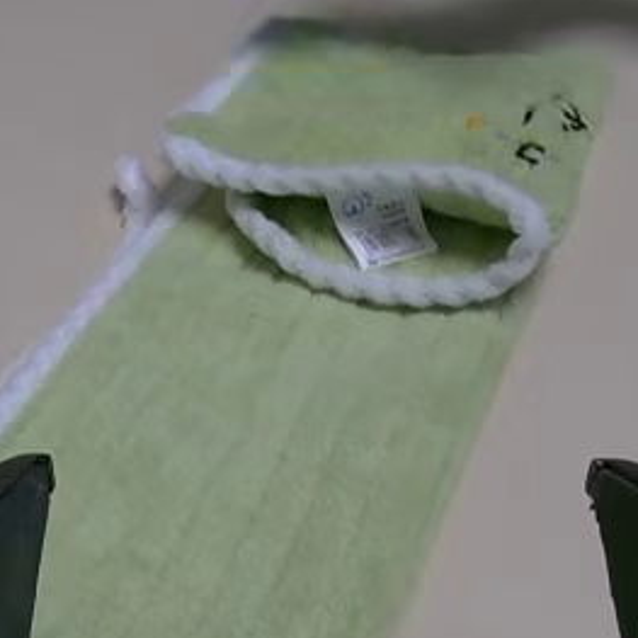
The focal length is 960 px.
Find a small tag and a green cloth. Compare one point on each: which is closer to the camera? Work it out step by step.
Small tag: pixel (379, 224), depth: about 26.4 cm
Green cloth: pixel (255, 433), depth: about 22.7 cm
Compare the depths: 22.7 < 26.4
Answer: green cloth
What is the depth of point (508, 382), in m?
0.239
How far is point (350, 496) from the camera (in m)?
0.216
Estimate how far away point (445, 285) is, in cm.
24.9
